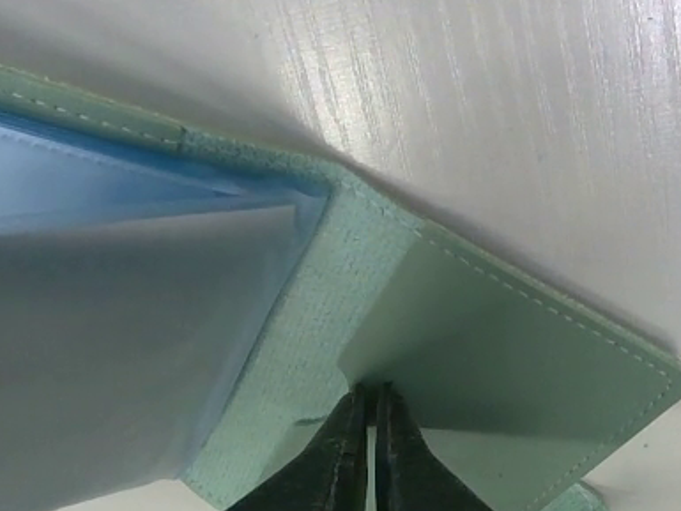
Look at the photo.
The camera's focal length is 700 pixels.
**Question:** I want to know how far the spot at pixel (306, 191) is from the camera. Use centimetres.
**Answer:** 12.1 centimetres.

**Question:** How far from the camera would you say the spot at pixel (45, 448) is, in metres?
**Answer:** 0.119 metres.

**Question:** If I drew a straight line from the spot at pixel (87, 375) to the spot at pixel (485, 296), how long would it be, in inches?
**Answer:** 2.7 inches.

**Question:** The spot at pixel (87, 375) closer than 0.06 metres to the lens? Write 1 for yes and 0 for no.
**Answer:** 0

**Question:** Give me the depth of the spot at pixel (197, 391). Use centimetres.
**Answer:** 14.2 centimetres.

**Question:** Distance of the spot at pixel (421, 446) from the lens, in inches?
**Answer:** 4.3 inches.

